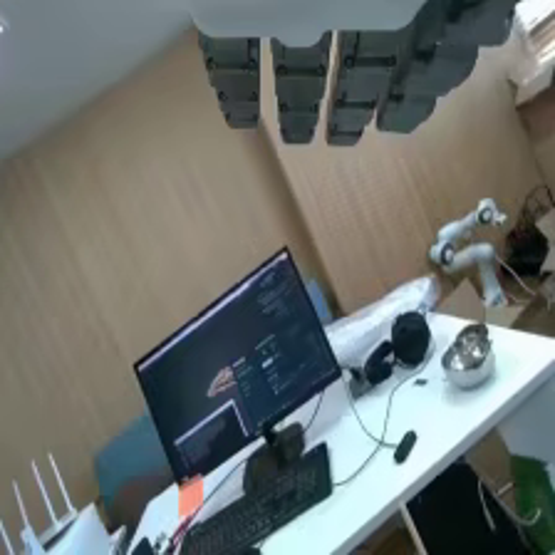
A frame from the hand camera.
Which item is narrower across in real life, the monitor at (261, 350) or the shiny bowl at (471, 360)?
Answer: The shiny bowl.
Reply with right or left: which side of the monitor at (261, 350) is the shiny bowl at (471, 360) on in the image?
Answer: Right.
